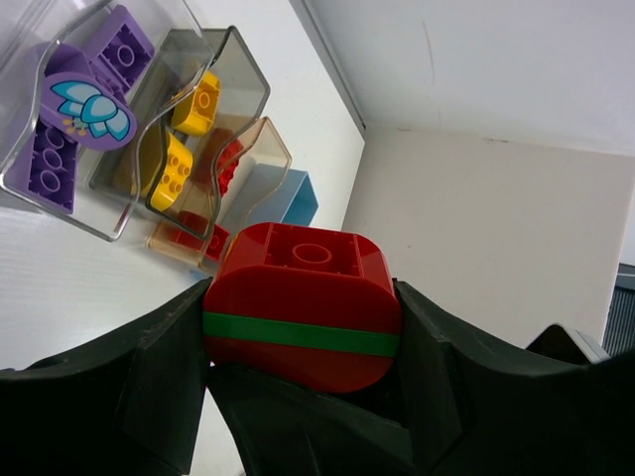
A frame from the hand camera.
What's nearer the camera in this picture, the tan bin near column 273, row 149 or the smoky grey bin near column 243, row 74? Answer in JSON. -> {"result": "smoky grey bin"}
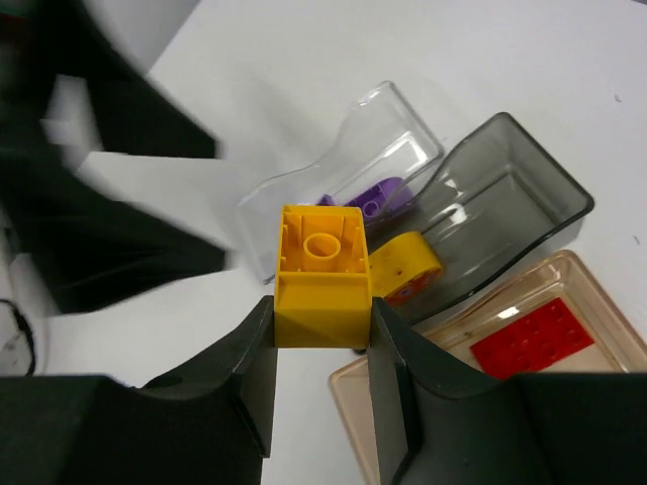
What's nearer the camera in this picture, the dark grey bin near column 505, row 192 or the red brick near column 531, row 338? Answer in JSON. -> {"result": "red brick"}
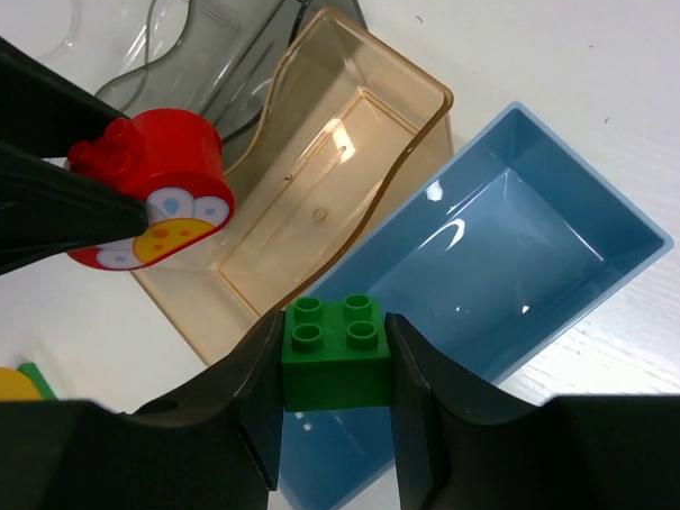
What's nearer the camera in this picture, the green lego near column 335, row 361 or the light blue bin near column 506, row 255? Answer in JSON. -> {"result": "green lego"}
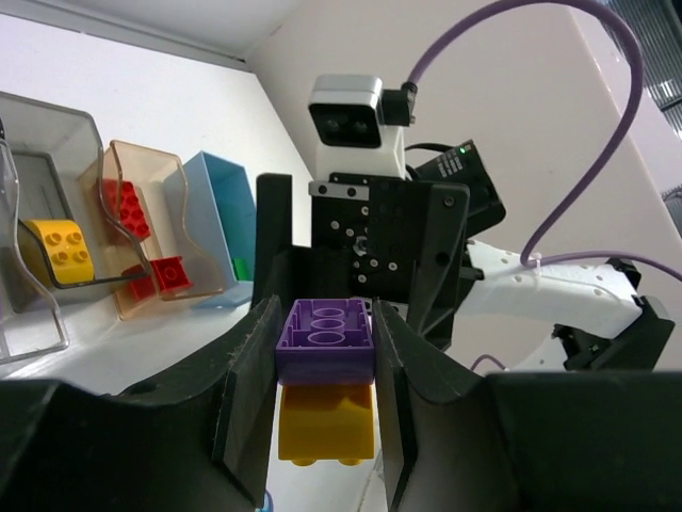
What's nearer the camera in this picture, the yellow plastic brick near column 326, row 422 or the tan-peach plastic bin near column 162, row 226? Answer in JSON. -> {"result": "yellow plastic brick"}
